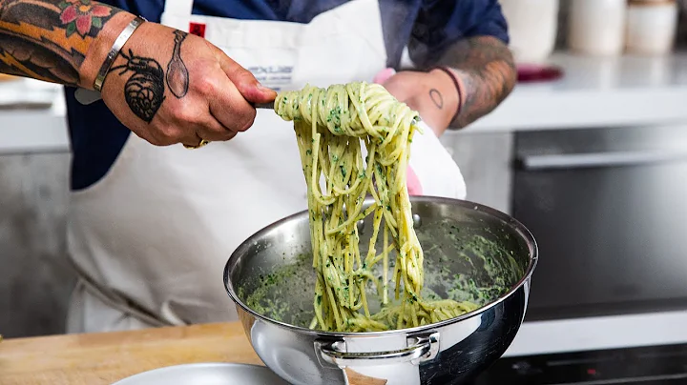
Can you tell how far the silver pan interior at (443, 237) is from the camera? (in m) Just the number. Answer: 1.10
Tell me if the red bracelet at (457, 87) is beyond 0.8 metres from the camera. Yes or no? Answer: Yes.
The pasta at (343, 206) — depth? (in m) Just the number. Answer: 1.08
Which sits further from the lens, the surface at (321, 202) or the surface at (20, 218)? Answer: surface at (20, 218)
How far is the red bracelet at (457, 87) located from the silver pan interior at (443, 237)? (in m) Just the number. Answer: 0.28
